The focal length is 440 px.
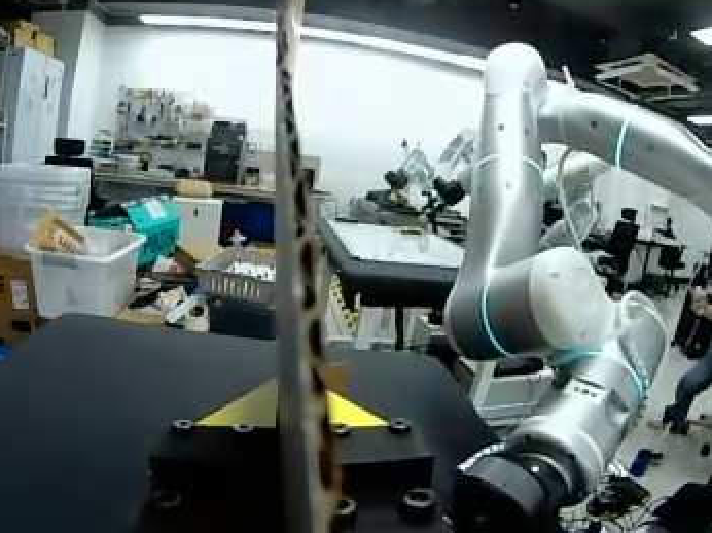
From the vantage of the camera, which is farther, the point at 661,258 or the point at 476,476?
the point at 661,258

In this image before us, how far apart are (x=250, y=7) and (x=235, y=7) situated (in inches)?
6.42

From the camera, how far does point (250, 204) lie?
4.147 metres

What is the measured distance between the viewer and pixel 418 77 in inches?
196.10

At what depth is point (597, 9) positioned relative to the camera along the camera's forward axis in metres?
3.795

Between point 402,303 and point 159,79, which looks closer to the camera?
point 402,303

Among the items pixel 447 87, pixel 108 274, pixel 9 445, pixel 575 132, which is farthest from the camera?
pixel 447 87

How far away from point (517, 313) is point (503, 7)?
209.02 inches

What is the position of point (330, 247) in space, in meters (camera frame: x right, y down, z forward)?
(-0.100, -0.072, 1.694)

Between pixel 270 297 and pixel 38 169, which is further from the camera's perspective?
pixel 38 169

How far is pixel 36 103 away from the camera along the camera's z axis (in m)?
3.037

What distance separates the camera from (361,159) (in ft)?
16.331

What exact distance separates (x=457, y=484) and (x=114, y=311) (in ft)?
4.117

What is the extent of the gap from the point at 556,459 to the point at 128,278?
1356 mm

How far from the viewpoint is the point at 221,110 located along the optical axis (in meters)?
4.569

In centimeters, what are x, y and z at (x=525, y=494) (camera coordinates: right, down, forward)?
(11.5, 15.0, 24.2)

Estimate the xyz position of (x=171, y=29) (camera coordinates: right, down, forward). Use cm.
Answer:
(-213.2, -281.0, 426.7)

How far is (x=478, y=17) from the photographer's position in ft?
14.287

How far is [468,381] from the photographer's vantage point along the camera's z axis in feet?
5.661

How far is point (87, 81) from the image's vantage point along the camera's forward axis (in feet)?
12.805

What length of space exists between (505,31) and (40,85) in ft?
16.886

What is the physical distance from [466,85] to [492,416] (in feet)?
14.965

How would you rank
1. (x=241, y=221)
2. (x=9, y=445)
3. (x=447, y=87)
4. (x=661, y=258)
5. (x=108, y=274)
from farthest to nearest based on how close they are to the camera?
(x=661, y=258), (x=447, y=87), (x=241, y=221), (x=108, y=274), (x=9, y=445)
